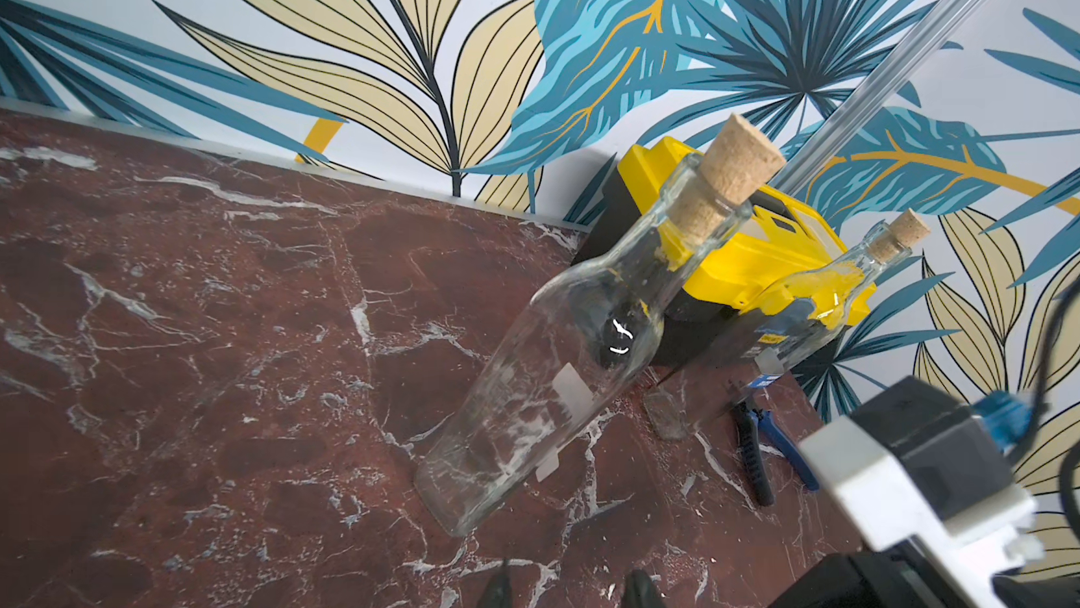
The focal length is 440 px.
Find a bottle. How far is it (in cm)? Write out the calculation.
Pixel: (579, 342)
Edges: (548, 282), (643, 367)
Apparent size = sqrt((643 - 548)**2 + (367 - 282)**2) = 127 px
True size ~ 5.2 cm
Depth = focal length * true size / apparent size = 440 * 5.2 / 127 = 18.0 cm
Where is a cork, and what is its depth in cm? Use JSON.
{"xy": [908, 228], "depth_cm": 30.6}
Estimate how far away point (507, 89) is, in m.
0.462
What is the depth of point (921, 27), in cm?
60.6
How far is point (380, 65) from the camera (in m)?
0.398
